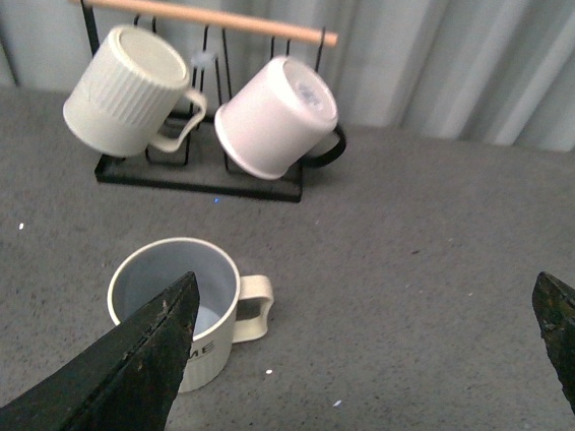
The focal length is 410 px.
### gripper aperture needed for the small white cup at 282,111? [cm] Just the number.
8.5

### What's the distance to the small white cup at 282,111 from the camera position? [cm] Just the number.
35.9

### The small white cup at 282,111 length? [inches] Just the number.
4.7

